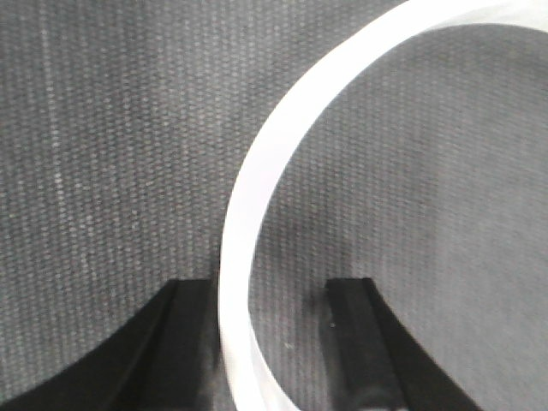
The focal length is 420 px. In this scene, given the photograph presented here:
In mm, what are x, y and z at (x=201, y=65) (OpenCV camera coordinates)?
(-16, -32, 110)

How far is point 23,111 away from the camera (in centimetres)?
10.8

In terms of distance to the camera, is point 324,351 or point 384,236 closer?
point 324,351

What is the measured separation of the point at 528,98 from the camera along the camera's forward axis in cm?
12.1

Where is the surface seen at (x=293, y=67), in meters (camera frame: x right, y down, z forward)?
(0.008, -0.032, 0.113)

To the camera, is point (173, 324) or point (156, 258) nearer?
point (173, 324)

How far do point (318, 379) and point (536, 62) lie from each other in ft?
0.365

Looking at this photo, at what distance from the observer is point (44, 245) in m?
0.113

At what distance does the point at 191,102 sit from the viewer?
11.2cm

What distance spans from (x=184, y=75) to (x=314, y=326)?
80mm

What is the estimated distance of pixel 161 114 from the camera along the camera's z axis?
111 millimetres

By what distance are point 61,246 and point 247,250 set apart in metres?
0.052

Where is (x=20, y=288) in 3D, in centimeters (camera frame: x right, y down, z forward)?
(-6.6, 2.7, 11.5)

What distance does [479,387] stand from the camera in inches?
5.30

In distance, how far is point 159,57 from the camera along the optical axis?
0.358ft

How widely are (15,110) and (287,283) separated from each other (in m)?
0.085

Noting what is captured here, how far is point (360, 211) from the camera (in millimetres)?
121

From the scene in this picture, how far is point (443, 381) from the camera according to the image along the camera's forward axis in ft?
0.250

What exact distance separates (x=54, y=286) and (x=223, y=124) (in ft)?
0.209

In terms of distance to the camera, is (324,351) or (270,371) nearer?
(324,351)

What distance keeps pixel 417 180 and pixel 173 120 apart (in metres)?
0.070
